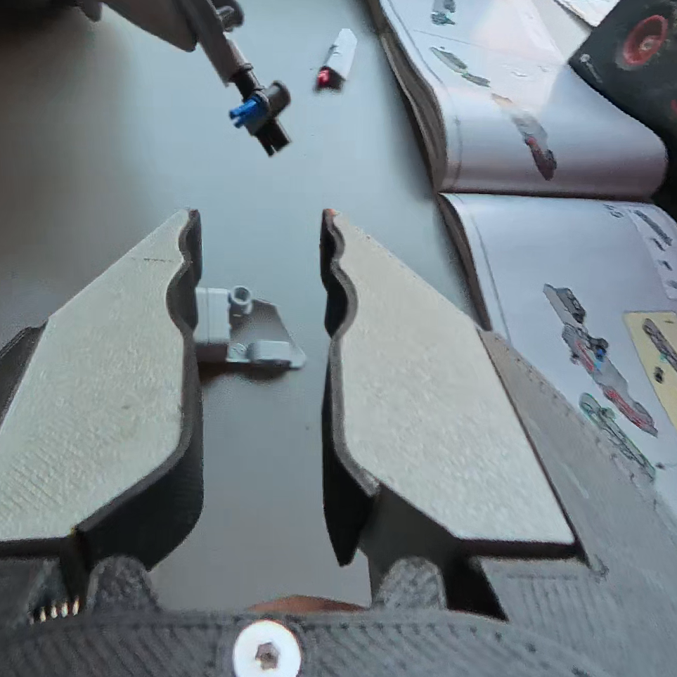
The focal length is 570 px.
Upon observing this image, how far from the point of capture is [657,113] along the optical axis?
0.312 metres

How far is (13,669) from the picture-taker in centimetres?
4.9

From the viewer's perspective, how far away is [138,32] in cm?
24.7

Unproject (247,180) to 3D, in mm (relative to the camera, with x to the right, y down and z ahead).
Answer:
(-40, -69, 233)

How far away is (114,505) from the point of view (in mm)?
66

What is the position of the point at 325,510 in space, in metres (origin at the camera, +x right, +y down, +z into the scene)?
(-0.006, 0.050, 0.181)

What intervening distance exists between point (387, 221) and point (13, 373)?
0.193 meters

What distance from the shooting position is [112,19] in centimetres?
24.5

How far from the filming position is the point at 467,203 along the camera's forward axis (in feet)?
0.853

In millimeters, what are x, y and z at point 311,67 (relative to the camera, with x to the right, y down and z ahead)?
(-15, -142, 279)

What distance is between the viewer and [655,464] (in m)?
0.243

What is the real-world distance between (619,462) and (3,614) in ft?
0.242

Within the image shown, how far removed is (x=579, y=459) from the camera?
0.080 meters

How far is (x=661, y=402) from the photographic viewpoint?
0.850 ft

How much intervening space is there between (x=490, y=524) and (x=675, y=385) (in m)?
0.230
